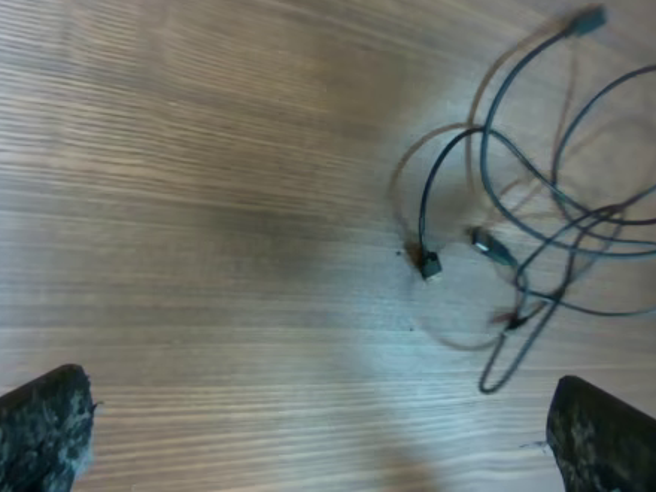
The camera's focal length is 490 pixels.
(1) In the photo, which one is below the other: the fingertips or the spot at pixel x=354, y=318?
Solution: the fingertips
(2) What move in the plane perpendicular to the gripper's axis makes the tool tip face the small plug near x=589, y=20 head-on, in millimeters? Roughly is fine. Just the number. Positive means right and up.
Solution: (174, 54)
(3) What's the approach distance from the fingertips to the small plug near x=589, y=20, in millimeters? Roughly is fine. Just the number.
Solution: 276
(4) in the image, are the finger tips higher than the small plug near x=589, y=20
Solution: no
